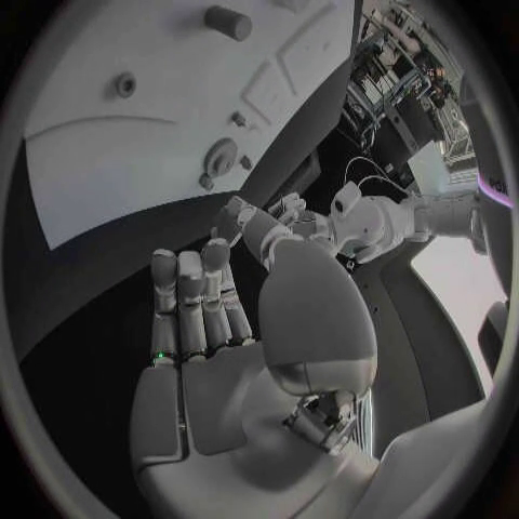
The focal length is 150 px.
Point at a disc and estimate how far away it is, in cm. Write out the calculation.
Position in the image: (222, 161)
Edge pixels: (206, 172), (235, 143)
Size in pixels = sqrt((235 - 206)^2 + (172 - 143)^2) = 41 px
True size ≈ 5.8 cm
Distance from the camera = focal length * true size / size in pixels = 150 * 5.8 / 41 = 21.2 cm
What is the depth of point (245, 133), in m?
0.213
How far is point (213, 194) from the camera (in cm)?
30.9
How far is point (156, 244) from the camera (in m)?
0.264
